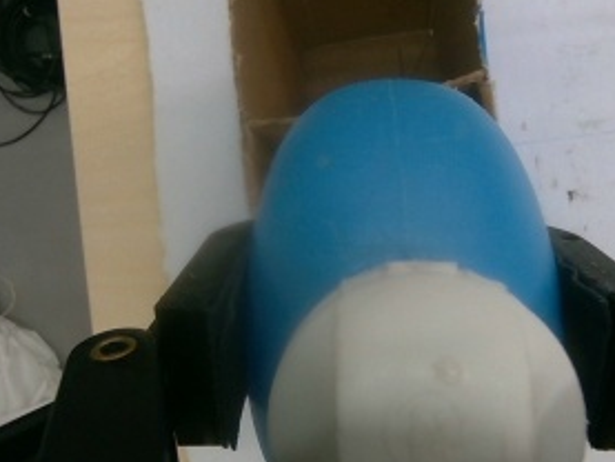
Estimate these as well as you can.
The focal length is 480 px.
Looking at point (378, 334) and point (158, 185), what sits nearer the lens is point (378, 334).
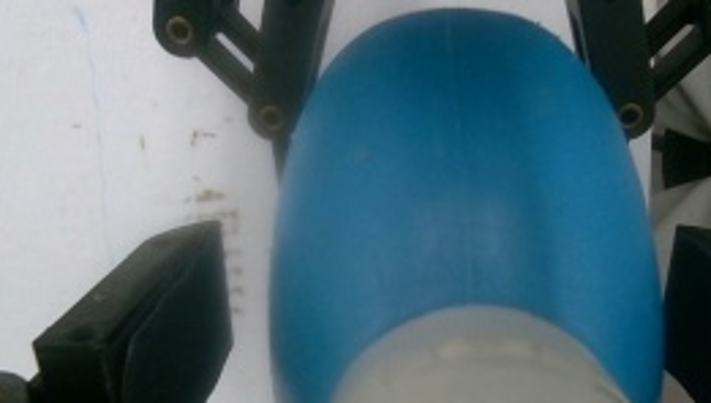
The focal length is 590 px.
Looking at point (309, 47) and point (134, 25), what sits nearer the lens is point (309, 47).
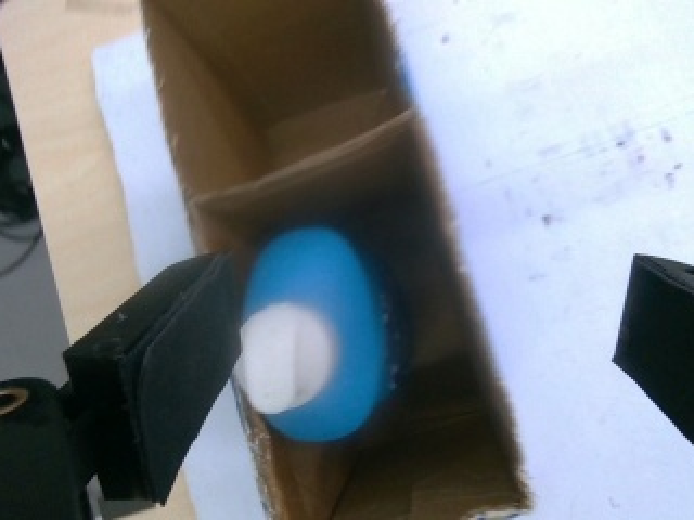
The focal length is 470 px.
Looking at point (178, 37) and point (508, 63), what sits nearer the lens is point (178, 37).
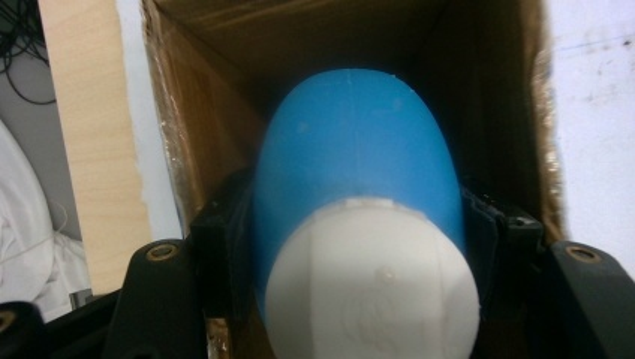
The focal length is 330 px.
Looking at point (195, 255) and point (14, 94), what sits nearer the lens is point (195, 255).
